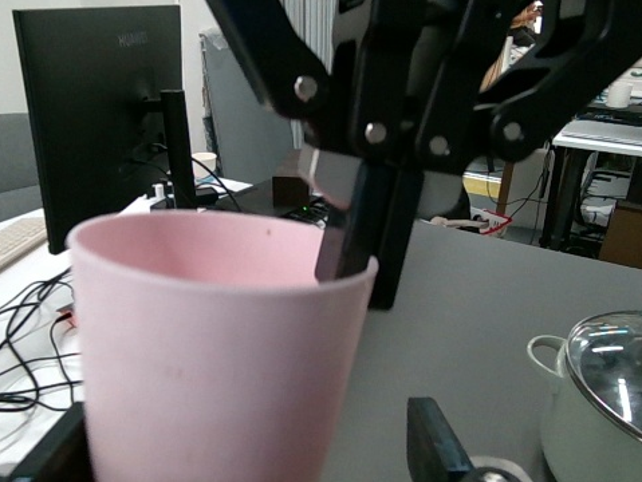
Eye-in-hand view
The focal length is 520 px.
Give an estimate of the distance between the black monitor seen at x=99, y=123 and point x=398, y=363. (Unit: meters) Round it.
about 0.56 m

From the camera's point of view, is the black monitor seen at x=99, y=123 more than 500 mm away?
yes

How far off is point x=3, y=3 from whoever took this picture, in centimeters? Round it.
about 202 cm

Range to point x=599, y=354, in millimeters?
about 523 mm

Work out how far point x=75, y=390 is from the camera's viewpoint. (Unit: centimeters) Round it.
about 67 cm

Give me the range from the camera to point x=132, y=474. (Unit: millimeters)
about 122 mm

